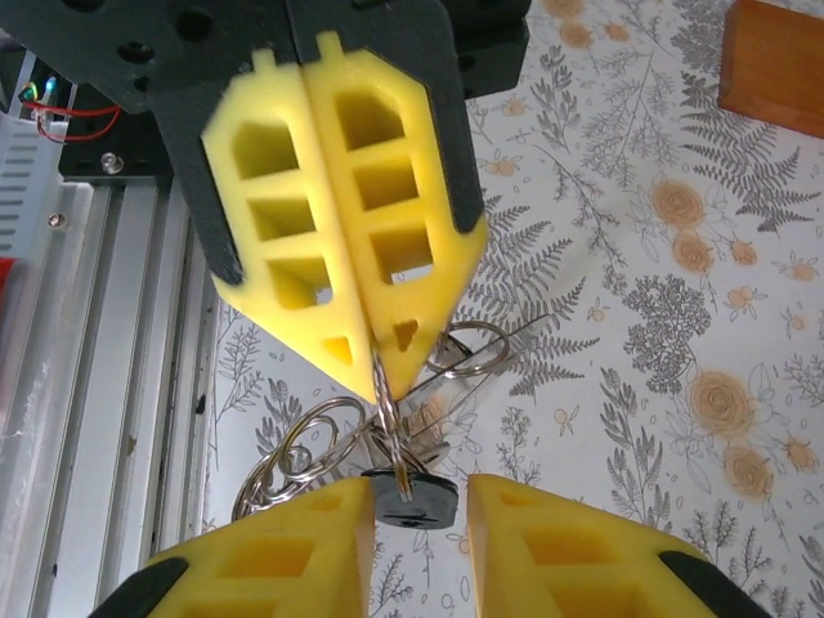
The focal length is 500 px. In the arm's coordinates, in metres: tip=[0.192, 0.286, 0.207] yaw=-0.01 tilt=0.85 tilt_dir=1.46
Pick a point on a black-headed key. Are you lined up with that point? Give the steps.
Black-headed key: at (433, 507)
Going straight down, the gripper lands at: (415, 502)
Gap right in the picture: about 0.004 m
Gap up in the picture: about -0.001 m
Picture right, in the arm's axes = (cos(yaw), sin(yaw)) = (cos(-0.01), sin(-0.01)) = (1.000, -0.010)
Picture up, in the arm's axes = (-sin(yaw), cos(yaw)) = (0.010, 1.000)
Move = gap right * picture right + gap up * picture up = 0.004 * (1.000, -0.010) + (-0.001) * (0.010, 1.000) = (0.004, -0.001) m
Target = tip + move = (0.192, 0.286) + (0.004, -0.001) = (0.196, 0.285) m
Distance to move = sqrt(0.004^2 + (-0.001)^2) = 0.004 m
Lined up (within 0.02 m)? 0.004 < 0.02, so yes
